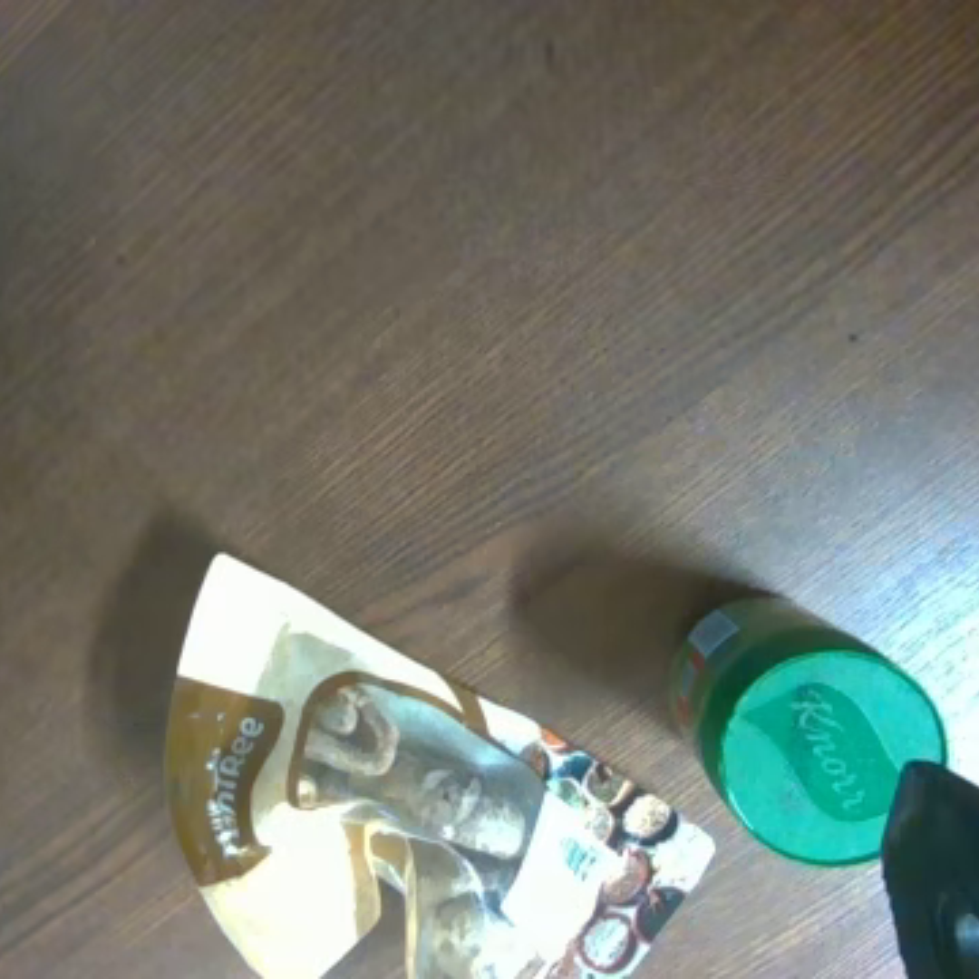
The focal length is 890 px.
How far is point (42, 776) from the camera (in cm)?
36.3
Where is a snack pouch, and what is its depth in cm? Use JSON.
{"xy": [354, 776], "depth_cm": 31.3}
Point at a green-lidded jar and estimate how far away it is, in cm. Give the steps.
Location: (803, 716)
Endpoints: (735, 808), (858, 641)
Apparent size = sqrt((858 - 735)^2 + (808 - 641)^2) = 207 px
Actual size ≈ 6.0 cm
Depth = focal length * actual size / apparent size = 890 * 6.0 / 207 = 25.8 cm
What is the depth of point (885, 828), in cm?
8.9
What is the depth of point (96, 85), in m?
0.343
